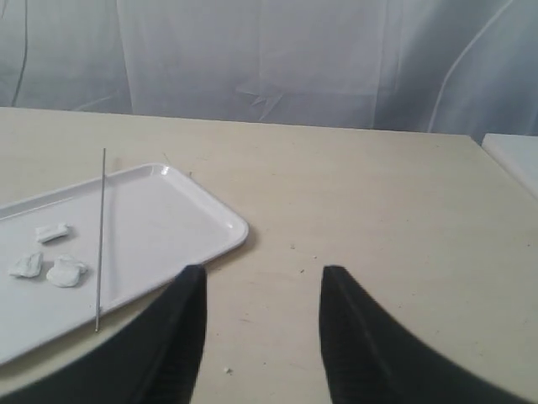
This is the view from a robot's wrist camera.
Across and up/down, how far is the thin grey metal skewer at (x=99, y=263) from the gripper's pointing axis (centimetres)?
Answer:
14.9 centimetres to the left, then 12.6 centimetres down.
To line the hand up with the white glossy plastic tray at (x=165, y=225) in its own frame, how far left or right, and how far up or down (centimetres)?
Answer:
10.3 centimetres to the left, then 11.8 centimetres down.
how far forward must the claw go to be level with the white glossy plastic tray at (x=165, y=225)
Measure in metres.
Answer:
Roughly 0.290 metres.
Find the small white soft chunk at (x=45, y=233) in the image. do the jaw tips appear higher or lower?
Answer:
Lower.
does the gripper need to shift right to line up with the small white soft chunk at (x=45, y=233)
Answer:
No.
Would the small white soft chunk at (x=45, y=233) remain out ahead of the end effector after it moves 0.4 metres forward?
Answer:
No.
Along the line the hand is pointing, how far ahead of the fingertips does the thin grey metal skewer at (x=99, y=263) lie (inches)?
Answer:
Roughly 9.0 inches.
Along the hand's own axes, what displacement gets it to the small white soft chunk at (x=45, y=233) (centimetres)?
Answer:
20.9 centimetres to the left, then 11.2 centimetres down, then 26.0 centimetres forward.
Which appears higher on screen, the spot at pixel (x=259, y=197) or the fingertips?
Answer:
The spot at pixel (x=259, y=197).
